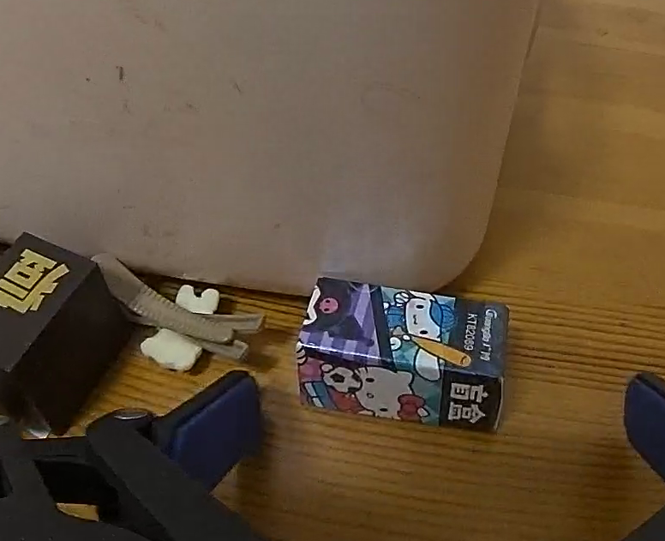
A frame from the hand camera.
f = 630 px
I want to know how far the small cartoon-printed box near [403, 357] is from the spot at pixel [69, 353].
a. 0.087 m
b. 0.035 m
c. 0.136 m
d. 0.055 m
a.
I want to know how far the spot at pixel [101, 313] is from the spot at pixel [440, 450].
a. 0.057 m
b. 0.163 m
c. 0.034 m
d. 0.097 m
d.
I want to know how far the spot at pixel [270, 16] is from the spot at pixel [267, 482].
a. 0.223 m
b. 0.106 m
b.
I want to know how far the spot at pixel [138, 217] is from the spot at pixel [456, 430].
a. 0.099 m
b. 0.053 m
a.
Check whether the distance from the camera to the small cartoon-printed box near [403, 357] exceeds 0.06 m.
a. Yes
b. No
a.
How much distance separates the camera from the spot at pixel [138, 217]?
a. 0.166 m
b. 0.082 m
a.
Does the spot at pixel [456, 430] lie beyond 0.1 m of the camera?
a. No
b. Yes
b.
